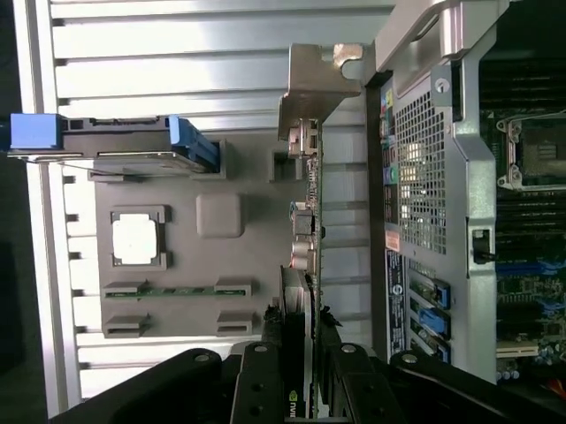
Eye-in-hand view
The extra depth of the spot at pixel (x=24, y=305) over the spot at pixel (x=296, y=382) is 43.5 inches.
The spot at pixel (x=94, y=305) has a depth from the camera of 14.4 inches.
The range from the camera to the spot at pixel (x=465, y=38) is 7.6 inches.
